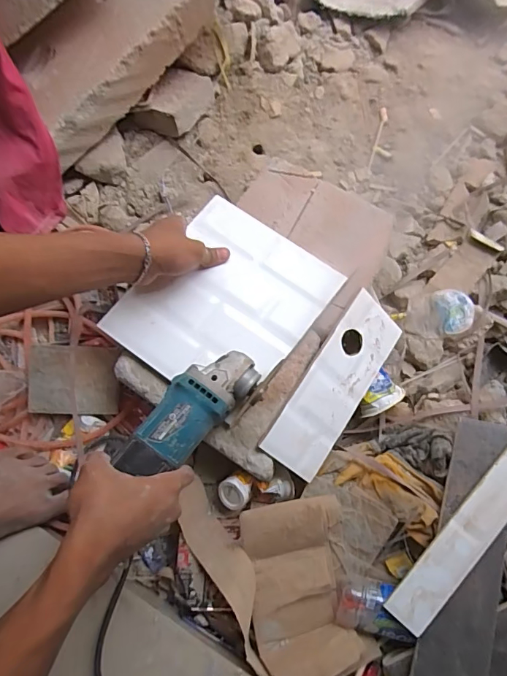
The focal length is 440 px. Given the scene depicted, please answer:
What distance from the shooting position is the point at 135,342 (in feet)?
1.895

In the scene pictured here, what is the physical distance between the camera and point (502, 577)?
458mm

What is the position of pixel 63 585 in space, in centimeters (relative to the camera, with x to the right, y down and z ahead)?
(-15.4, 20.3, 33.8)

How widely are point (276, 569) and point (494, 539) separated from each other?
26.0 cm

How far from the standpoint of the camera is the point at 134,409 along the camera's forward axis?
636 millimetres

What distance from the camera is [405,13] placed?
2.802 ft

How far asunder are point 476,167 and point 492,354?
13.31 inches

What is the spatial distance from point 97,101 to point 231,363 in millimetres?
433

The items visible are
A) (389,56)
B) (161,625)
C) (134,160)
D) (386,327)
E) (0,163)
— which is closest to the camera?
(161,625)

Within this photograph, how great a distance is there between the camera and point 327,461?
0.565m

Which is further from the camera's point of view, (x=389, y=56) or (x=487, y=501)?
(x=389, y=56)

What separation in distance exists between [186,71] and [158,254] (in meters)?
0.398

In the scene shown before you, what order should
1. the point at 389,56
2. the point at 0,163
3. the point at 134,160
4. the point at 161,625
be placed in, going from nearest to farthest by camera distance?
the point at 161,625, the point at 0,163, the point at 134,160, the point at 389,56

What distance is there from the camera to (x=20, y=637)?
0.316m

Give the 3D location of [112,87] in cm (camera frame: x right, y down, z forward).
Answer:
(-19.0, -33.4, 67.1)

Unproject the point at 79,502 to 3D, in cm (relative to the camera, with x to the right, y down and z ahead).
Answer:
(-15.6, 15.1, 38.5)

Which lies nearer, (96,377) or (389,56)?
(96,377)

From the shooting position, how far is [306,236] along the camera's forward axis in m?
0.633

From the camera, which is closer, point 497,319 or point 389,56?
point 497,319

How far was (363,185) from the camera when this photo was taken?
775 millimetres

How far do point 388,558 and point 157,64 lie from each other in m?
0.758

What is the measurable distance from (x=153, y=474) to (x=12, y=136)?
0.503m

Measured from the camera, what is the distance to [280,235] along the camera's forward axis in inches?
24.85
